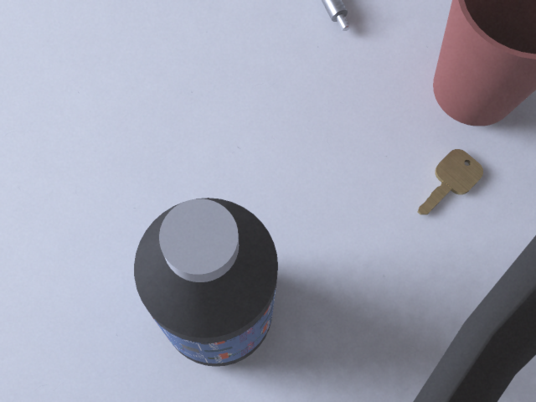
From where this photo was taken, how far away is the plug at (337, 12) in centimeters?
That's 46.9 cm.

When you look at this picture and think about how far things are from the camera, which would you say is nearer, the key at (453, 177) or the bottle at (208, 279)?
Going with the bottle.

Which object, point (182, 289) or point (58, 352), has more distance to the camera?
My answer is point (58, 352).

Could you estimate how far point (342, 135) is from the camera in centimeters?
I'd estimate 45.2 cm.

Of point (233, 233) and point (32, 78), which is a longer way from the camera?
That would be point (32, 78).

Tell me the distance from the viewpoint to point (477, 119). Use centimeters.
Estimated at 44.4 cm.

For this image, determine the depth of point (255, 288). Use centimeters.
Around 30.3 cm.

